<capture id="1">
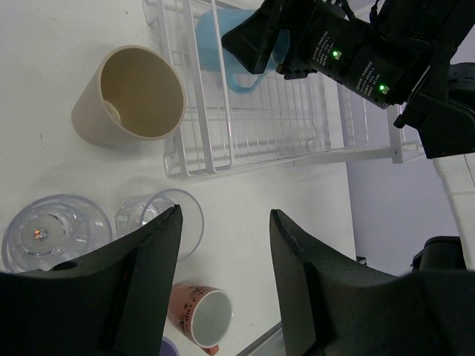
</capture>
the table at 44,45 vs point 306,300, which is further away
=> table at 44,45
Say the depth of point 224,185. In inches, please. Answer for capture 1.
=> 19.7
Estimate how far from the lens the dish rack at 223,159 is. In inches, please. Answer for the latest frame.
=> 19.8
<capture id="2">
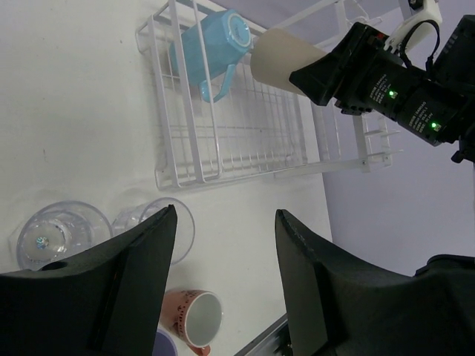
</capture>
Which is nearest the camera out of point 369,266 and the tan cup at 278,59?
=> point 369,266
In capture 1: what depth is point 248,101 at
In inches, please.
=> 21.8
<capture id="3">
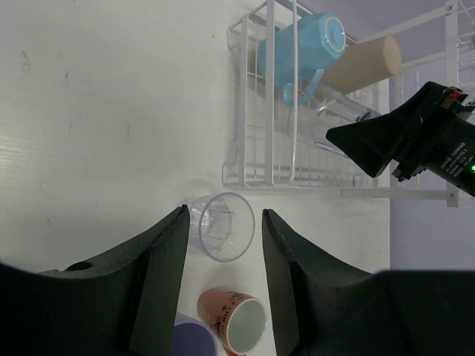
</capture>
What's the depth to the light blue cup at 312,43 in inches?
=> 14.9
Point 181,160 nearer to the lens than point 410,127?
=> No.
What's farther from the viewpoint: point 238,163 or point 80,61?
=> point 238,163
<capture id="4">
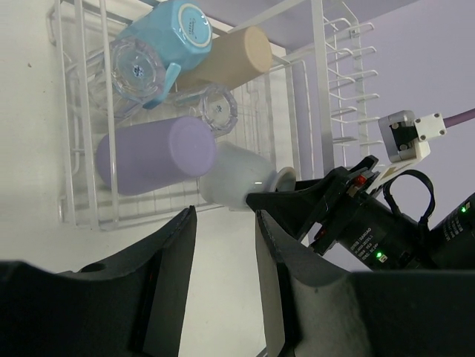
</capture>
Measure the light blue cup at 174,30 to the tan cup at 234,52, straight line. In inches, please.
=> 3.8
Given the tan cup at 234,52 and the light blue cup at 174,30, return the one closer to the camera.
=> light blue cup
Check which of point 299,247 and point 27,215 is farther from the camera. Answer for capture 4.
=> point 27,215
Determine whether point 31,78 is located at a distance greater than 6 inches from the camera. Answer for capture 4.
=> Yes.
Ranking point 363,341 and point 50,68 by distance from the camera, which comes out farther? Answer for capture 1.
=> point 50,68
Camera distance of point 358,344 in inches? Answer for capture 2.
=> 2.3
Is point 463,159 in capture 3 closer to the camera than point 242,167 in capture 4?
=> Yes.
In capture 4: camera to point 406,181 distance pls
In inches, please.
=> 26.4
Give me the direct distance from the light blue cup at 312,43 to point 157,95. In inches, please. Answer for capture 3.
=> 8.5
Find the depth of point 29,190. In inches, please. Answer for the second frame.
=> 12.9
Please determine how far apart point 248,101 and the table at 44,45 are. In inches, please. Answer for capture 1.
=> 13.1
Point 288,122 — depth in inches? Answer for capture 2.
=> 30.3
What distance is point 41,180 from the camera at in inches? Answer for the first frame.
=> 12.4
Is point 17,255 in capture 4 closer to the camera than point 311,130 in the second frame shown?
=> Yes.
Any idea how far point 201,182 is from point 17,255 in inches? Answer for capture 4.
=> 8.6
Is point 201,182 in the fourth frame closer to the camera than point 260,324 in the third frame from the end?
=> Yes.
